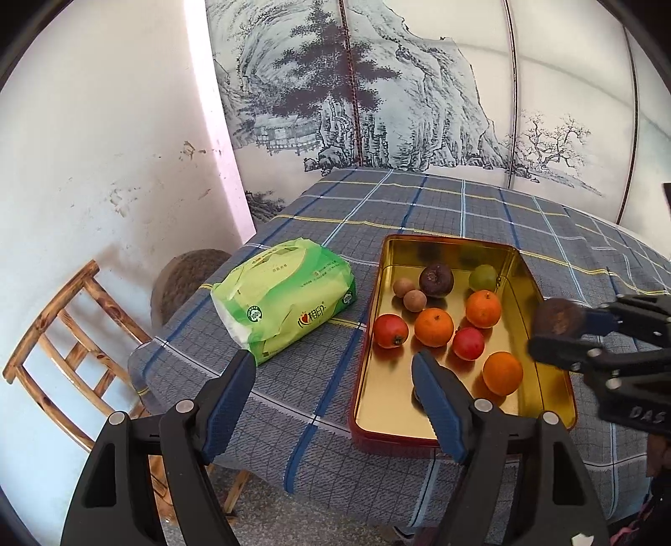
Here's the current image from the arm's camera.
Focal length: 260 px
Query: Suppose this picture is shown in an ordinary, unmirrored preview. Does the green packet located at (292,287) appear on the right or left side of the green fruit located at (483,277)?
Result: Left
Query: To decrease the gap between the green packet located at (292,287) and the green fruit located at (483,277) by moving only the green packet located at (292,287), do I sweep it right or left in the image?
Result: Right
